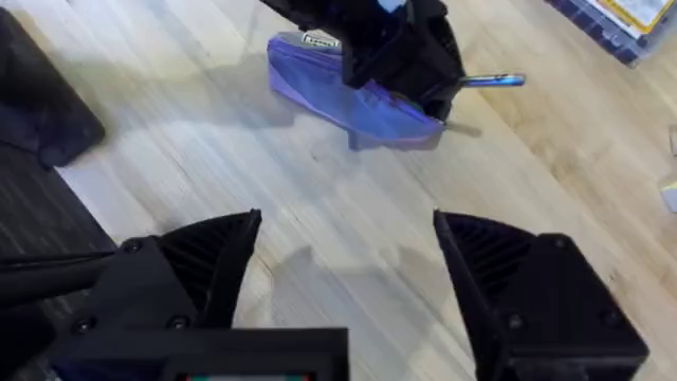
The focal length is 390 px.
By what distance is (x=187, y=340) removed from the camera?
0.333 feet

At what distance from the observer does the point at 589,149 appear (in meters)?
0.486

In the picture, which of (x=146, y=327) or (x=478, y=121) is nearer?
(x=146, y=327)

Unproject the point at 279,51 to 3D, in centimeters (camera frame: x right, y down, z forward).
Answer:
(-6.7, -14.1, 40.6)

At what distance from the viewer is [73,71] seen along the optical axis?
1.524ft

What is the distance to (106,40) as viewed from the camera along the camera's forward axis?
47.1 centimetres

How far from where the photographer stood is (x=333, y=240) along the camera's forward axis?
456mm

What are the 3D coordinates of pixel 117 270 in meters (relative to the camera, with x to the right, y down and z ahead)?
(-0.076, 0.029, 0.130)

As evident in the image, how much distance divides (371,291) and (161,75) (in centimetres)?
36.2

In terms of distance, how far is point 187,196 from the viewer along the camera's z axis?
454 millimetres

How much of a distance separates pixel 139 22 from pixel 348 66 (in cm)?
32.9

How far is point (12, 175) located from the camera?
3.799 ft

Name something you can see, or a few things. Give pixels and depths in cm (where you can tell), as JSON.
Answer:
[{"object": "bag", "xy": [349, 101], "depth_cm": 41.5}, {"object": "pen", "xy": [492, 78]}]

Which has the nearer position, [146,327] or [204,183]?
[146,327]

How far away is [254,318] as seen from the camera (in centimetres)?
44.1

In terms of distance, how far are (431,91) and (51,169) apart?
1.443 feet

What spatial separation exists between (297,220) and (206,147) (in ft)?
0.458

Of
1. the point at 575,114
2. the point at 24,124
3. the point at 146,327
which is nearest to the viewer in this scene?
the point at 146,327
